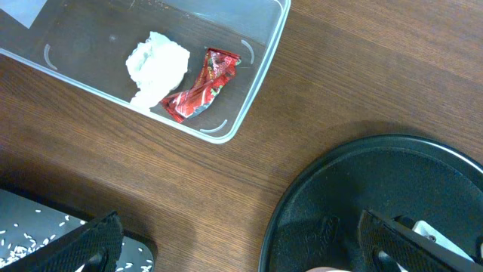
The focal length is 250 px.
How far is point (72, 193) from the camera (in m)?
0.306
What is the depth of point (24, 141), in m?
0.313
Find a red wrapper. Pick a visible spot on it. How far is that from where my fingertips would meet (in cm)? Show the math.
Where the fingertips would meet: pixel (239, 223), depth ≈ 9.5 cm
Red wrapper: pixel (185, 104), depth ≈ 29.7 cm
Forward = object depth - fingertip depth = 29.7 - 9.5 = 20.2 cm
Right of the fingertips ≈ -6.8 cm
Down from the fingertips ≈ -7.2 cm
Distance = sqrt(forward^2 + right^2 + down^2) = sqrt(20.2^2 + (-6.8)^2 + (-7.2)^2) = 22.5 cm
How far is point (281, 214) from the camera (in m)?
0.307
